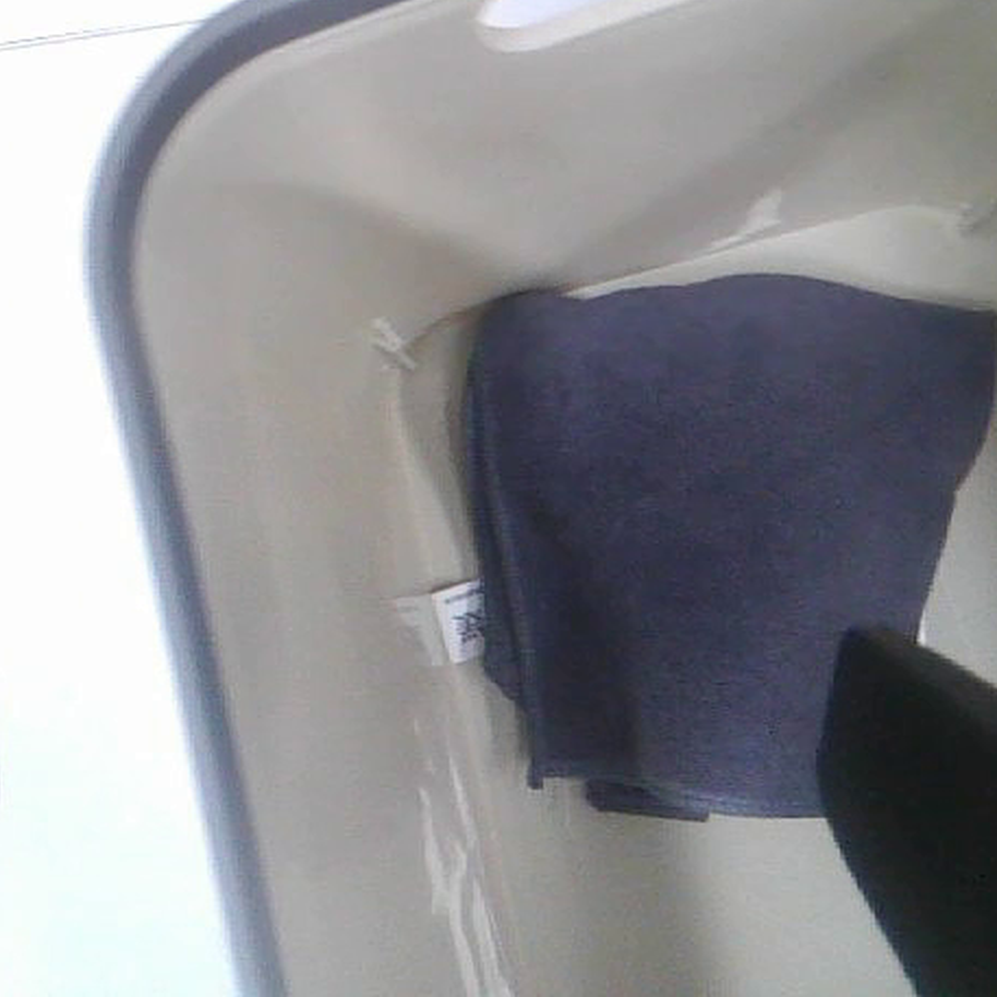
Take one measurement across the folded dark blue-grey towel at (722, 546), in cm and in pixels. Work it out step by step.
True size ≈ 14.2 cm
Edge pixels: (476, 546), (943, 546)
Size in pixels = 943 − 476 = 467 px
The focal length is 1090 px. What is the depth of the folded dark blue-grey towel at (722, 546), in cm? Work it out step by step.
Distance = focal length × true size ÷ size in pixels = 1090 × 14.2 ÷ 467 = 33.1 cm
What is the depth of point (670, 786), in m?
0.328
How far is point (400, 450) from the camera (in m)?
0.368
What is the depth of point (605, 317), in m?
0.350
